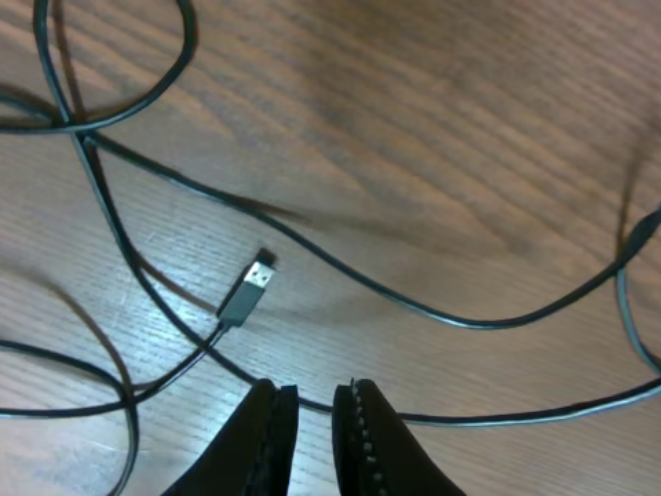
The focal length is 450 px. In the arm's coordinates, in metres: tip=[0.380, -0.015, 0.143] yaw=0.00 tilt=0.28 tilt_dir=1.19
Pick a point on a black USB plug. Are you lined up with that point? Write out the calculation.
Black USB plug: pixel (247, 291)
Where the gripper would land: (284, 256)
Offset right in the image ≈ -0.020 m
Offset up in the image ≈ -0.017 m
Image right, in the arm's axes = (cos(yaw), sin(yaw)) = (cos(0.00), sin(0.00)) = (1.000, 0.000)
Image up, in the arm's axes = (-sin(yaw), cos(yaw)) = (0.000, 1.000)
Move = offset right × image right + offset up × image up = -0.020 × (1.000, 0.000) + (-0.017) × (0.000, 1.000) = (-0.020, -0.017) m
New position = tip + move = (0.380, -0.015) + (-0.020, -0.017) = (0.360, -0.032) m
Distance to move = √((-0.020)² + (-0.017)²) = 0.026 m
Lined up (within 0.02 m)? 0.026 ≥ 0.02, so no
